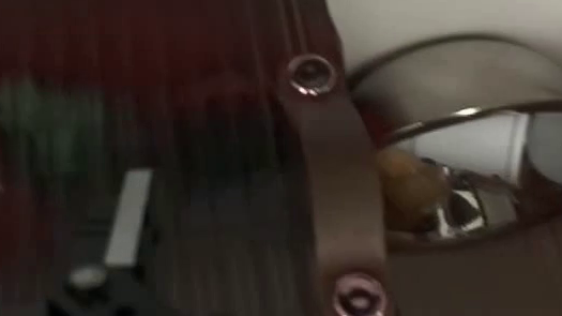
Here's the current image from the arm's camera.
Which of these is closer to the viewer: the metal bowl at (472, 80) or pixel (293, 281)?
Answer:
pixel (293, 281)
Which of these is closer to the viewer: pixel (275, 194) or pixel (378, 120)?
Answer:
pixel (275, 194)
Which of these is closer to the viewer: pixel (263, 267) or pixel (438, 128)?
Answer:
pixel (263, 267)
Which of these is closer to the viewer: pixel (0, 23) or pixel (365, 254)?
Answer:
pixel (365, 254)
